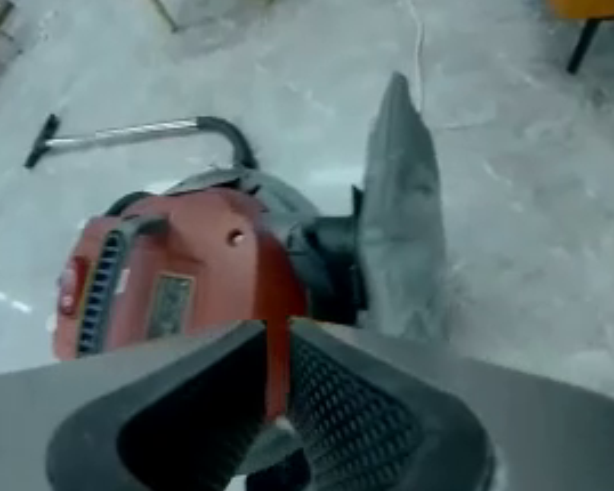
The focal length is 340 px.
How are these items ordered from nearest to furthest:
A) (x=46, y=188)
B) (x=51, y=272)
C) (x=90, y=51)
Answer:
(x=51, y=272) → (x=46, y=188) → (x=90, y=51)

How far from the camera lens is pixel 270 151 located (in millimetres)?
771

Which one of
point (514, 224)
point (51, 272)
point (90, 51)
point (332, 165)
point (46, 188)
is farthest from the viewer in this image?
point (90, 51)

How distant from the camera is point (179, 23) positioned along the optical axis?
1042 mm

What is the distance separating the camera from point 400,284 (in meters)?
0.225

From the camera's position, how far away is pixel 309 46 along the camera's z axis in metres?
0.795

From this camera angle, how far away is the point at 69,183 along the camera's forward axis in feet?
3.417

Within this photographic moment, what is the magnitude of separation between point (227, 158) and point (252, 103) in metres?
0.162

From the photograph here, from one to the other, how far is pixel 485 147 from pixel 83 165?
3.945 feet

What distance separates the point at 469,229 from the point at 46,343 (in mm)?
1155

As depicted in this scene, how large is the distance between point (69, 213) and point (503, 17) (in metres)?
1.371

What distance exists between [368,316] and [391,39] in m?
0.731

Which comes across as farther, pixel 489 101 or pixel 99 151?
pixel 99 151

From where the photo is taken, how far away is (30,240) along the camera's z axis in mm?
1059

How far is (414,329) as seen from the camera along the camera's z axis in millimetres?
225

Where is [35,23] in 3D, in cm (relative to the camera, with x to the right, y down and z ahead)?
(-214.3, -163.4, 183.9)

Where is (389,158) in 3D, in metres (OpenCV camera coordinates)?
(0.059, -0.060, 0.239)

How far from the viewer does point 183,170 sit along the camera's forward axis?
2.800ft

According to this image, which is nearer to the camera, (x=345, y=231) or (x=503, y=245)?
(x=345, y=231)

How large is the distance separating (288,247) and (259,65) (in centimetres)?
78.0

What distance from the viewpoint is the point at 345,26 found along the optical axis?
77.1cm

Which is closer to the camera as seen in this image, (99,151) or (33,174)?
(99,151)

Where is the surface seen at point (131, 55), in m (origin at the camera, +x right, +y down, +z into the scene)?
(-0.692, -0.722, 1.106)
